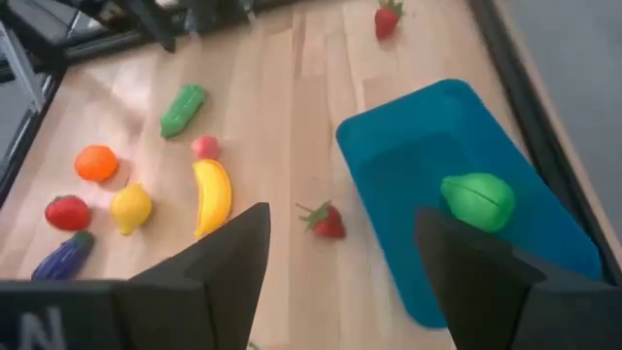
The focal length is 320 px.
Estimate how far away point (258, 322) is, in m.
0.304
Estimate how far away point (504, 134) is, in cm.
24.1
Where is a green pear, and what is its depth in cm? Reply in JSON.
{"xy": [478, 194], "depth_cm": 25.3}
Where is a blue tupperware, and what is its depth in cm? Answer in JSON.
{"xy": [431, 136], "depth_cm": 33.1}
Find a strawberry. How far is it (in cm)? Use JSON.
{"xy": [323, 220], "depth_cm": 30.5}
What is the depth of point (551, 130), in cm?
28.5
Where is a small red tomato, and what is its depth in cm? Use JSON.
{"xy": [68, 215], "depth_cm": 39.3}
